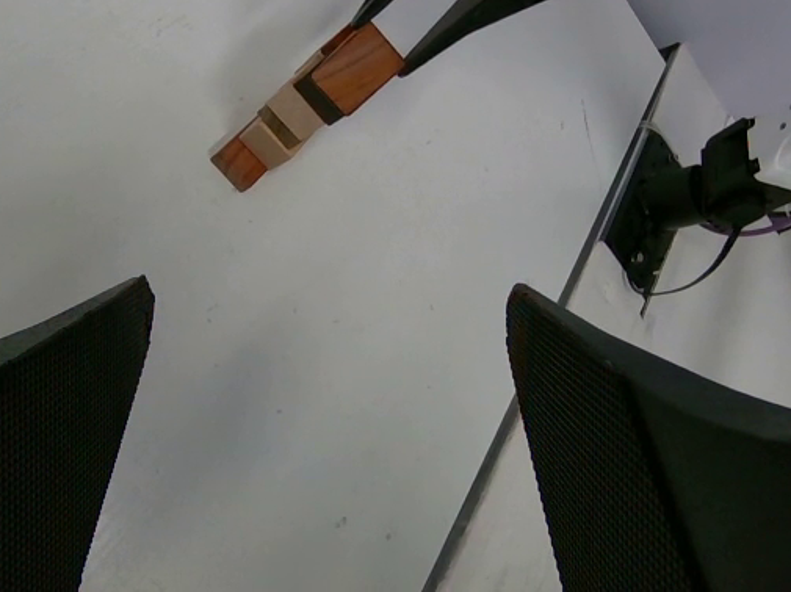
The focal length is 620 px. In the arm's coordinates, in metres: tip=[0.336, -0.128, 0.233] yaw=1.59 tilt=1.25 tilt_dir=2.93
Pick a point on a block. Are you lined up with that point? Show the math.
Block: pixel (238, 165)
Spot straight below the gripper: (108, 352)
Error right in the image ≈ 0.062 m
Error up in the image ≈ 0.120 m
Image right, in the arm's axes = (cos(yaw), sin(yaw)) = (cos(1.59), sin(1.59)) = (-0.019, 1.000)
Image up, in the arm's axes = (-sin(yaw), cos(yaw)) = (-1.000, -0.019)
Move = error right × image right + error up × image up = 0.062 × (-0.019, 1.000) + 0.120 × (-1.000, -0.019) = (-0.121, 0.060) m
Goal = tip + move = (0.336, -0.128) + (-0.121, 0.060) = (0.215, -0.068) m
Distance to move = √((-0.121)² + 0.060²) = 0.135 m
Lined up (within 0.02 m)? 0.135 ≥ 0.02, so no
